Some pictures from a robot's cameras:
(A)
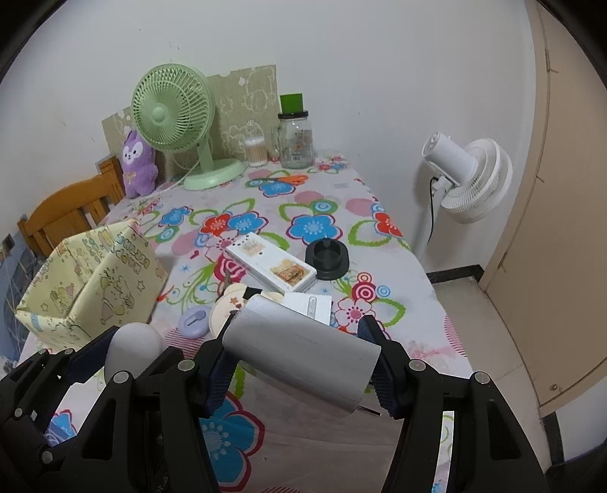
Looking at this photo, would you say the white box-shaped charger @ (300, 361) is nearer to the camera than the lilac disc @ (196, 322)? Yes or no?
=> yes
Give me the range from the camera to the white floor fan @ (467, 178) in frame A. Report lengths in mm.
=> Somewhere near 515 millimetres.
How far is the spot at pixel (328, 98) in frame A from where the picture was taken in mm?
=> The spot at pixel (328, 98) in frame A sits about 550 millimetres away.
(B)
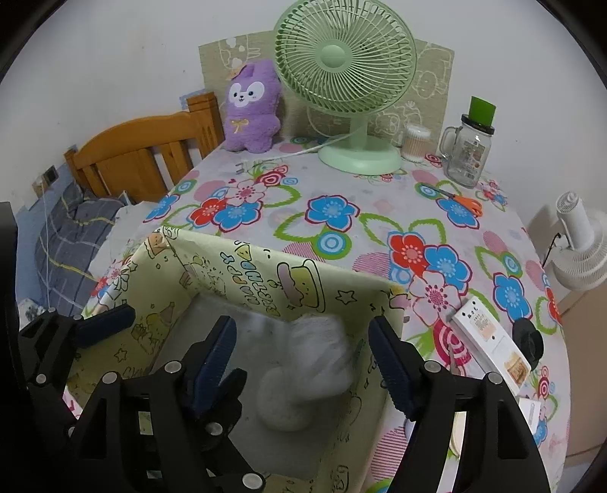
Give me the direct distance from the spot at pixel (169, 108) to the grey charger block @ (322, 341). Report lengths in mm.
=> The distance is about 741 millimetres.
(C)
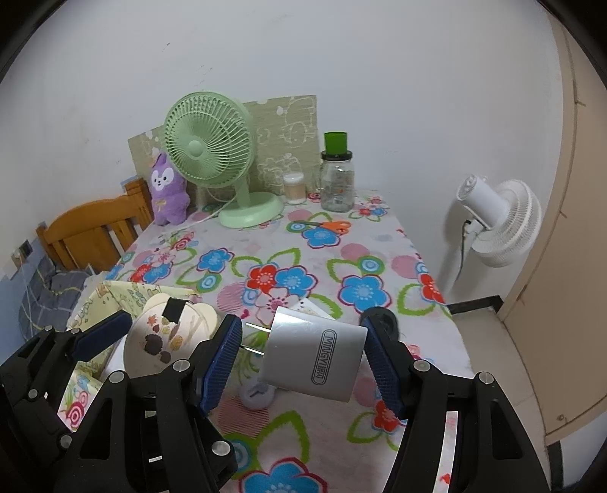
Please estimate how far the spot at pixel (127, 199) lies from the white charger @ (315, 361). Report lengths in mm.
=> Around 831 millimetres.
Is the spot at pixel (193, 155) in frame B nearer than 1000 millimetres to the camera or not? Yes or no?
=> yes
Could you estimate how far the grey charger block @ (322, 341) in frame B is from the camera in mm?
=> About 145 millimetres.
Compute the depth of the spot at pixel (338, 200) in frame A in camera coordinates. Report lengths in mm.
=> It's roughly 410 millimetres from the lens.
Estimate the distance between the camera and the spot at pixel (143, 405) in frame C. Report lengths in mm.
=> I'd say 60 millimetres.
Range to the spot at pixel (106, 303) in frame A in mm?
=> That's 163 millimetres.
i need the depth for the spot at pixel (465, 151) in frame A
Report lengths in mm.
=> That's 498 millimetres.
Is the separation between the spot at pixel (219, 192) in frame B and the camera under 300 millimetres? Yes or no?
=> no
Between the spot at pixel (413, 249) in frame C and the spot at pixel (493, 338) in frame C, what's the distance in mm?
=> Just about 1074 millimetres.
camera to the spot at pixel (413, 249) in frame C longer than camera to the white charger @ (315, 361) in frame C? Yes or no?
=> yes
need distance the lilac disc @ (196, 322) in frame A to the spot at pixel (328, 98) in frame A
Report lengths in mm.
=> They're about 648 millimetres apart.
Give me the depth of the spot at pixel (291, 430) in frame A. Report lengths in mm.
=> Somewhere near 149 millimetres.
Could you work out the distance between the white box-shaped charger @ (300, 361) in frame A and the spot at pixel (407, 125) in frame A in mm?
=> Approximately 784 millimetres.
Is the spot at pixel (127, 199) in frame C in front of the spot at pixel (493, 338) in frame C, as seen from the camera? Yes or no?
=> yes
